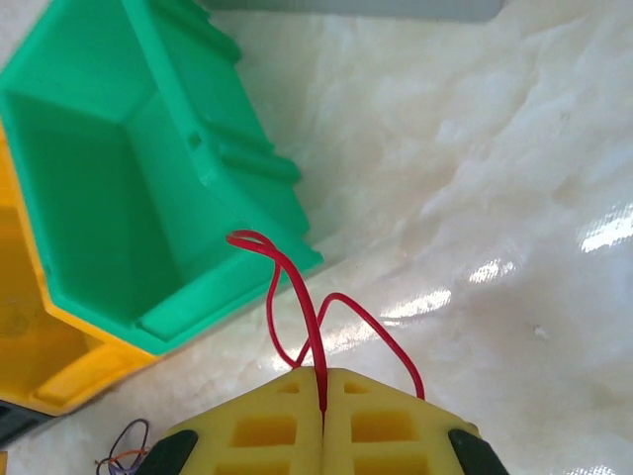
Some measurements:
Input: Say the depth of the glossy table at (599, 234).
Output: I'd say 6 in.
Input: The point at (148, 149) is how far from the camera?
Output: It's about 11 in away.
Input: Which is the far one, the point at (340, 255) or the point at (457, 209)?
Output: The point at (340, 255) is further away.
